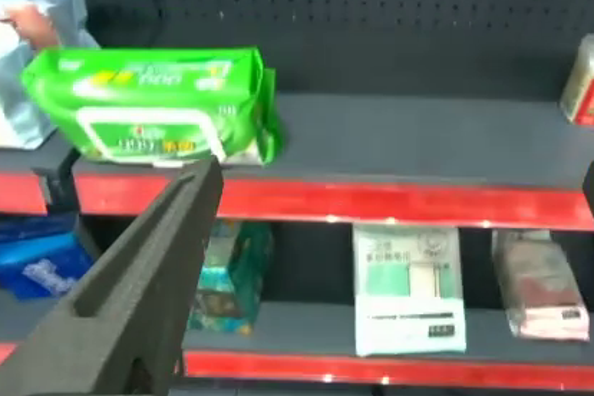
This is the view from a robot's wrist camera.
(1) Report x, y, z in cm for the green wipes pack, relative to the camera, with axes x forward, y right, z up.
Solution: [39.7, -17.9, 7.8]
